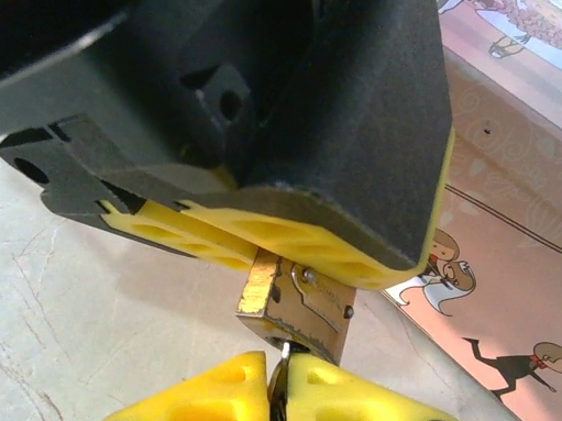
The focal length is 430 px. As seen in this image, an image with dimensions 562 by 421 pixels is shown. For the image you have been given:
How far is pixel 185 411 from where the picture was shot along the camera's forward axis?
0.231 feet

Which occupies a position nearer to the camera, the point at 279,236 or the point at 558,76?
the point at 279,236

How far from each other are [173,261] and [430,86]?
0.107 metres

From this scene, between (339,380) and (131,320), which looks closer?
(339,380)

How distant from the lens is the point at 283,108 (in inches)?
2.00

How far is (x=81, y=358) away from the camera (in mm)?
123

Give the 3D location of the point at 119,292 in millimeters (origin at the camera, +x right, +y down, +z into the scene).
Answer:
(-52, 27, 138)

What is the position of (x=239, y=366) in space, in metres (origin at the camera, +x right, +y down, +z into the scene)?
(-0.008, 0.030, 0.083)

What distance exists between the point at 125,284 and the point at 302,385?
0.086 metres

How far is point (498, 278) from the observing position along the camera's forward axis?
133 millimetres

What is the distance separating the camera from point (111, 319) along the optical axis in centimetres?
13.2

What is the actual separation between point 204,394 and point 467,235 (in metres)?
0.095

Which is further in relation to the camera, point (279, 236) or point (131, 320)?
point (131, 320)

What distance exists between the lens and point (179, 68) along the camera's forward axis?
37 millimetres

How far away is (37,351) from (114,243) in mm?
42

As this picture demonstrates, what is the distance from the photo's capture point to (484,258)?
13.3cm

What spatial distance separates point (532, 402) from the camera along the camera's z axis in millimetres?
146
